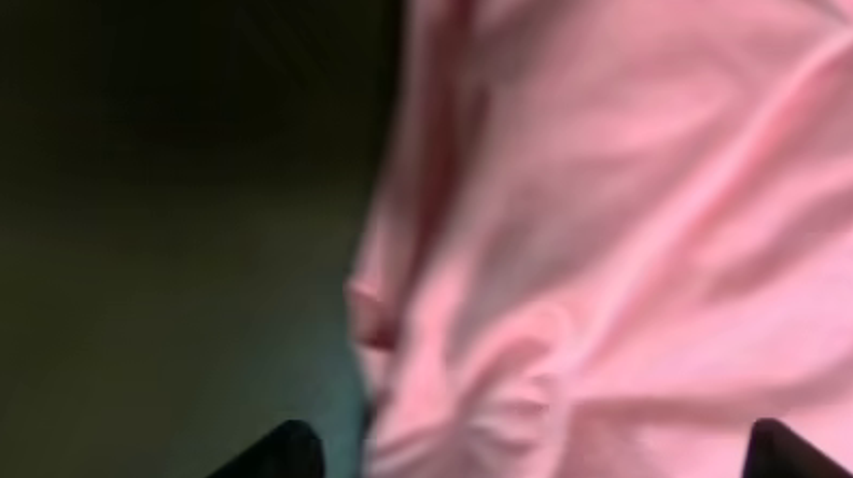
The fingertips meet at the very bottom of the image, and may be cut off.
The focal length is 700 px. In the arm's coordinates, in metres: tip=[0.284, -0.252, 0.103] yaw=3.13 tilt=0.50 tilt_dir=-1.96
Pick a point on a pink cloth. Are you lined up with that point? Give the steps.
Pink cloth: at (651, 270)
Where the gripper would land: (446, 340)
Gap right in the picture ≈ 0.054 m
Gap up in the picture ≈ 0.019 m
Picture right, in the arm's axes = (cos(yaw), sin(yaw)) = (cos(3.13), sin(3.13)) = (-1.000, 0.012)
Picture up, in the arm's axes = (-sin(yaw), cos(yaw)) = (-0.012, -1.000)
Move = gap right · picture right + gap up · picture up = 0.054 · (-1.000, 0.012) + 0.019 · (-0.012, -1.000) = (-0.054, -0.018) m
New position = tip + move = (0.284, -0.252) + (-0.054, -0.018) = (0.230, -0.270) m
Length of the move = √((-0.054)² + (-0.018)²) = 0.057 m
Lined up (within 0.02 m)? 0.057 ≥ 0.02, so no
